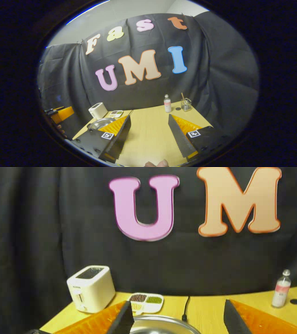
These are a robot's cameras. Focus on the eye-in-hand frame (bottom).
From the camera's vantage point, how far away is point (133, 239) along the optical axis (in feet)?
2.36

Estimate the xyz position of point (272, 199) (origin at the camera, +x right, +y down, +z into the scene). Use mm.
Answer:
(458, -204, 542)

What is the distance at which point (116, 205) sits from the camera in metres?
0.69

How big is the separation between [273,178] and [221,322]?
0.63 m

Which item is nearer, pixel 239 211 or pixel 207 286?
pixel 239 211

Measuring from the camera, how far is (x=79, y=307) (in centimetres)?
61.6

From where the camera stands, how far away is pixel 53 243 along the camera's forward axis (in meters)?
0.81

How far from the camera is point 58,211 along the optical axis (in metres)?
0.81

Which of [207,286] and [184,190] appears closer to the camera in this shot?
[184,190]

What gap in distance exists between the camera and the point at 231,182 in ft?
1.83

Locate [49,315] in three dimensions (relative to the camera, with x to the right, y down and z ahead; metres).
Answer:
(-0.520, 0.402, 0.798)

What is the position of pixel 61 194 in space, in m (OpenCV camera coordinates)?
(-0.413, -0.271, 0.746)

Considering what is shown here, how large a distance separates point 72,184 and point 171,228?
496mm

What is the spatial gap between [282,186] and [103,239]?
76.7 cm

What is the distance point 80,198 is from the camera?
728mm

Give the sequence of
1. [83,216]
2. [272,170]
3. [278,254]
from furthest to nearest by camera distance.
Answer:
[83,216] > [278,254] > [272,170]

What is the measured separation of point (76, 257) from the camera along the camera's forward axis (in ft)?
2.67

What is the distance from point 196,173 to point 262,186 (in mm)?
255

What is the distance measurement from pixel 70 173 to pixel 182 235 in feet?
1.93

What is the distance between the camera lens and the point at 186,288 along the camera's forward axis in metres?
0.74

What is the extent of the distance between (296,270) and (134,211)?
75.6cm

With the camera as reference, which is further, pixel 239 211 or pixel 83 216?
pixel 83 216

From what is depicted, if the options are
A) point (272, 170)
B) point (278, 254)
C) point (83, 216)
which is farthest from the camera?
point (83, 216)
